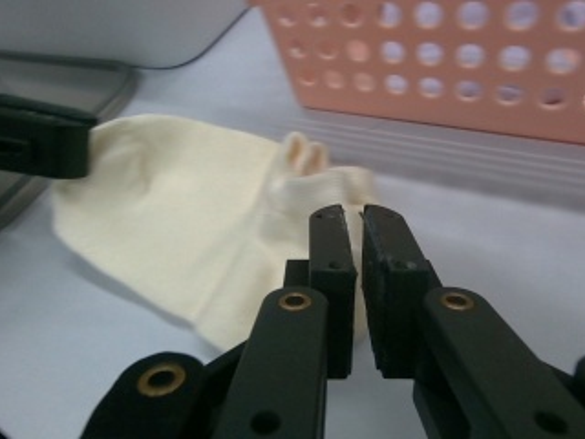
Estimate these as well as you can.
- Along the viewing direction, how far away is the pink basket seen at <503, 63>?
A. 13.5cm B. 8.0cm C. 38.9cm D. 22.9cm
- A. 13.5cm
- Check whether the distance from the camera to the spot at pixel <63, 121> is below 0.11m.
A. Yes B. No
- B. No
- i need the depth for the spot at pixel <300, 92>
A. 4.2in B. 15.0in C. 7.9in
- C. 7.9in
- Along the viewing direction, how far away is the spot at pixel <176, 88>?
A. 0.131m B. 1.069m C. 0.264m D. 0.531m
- C. 0.264m
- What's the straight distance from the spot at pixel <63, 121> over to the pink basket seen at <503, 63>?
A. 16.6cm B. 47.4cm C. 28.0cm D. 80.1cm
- A. 16.6cm
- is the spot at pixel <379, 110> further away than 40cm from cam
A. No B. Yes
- A. No
